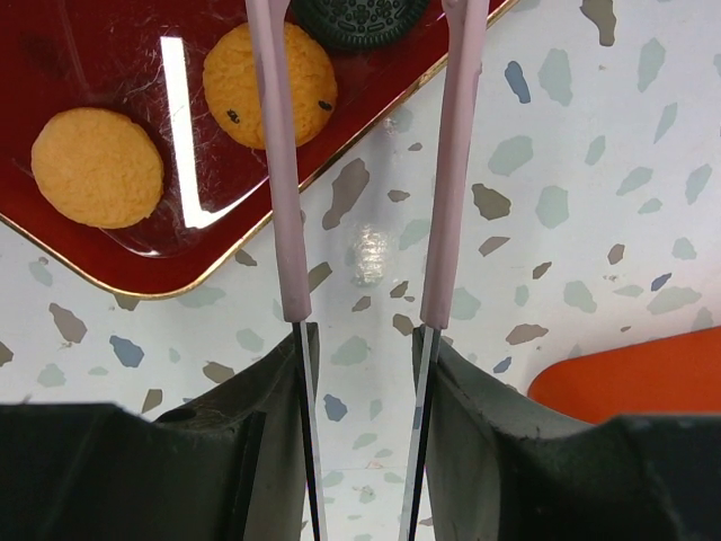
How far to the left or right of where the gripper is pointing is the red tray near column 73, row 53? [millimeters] 93 millimeters left
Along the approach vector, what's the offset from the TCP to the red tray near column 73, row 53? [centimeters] approximately 6 centimeters
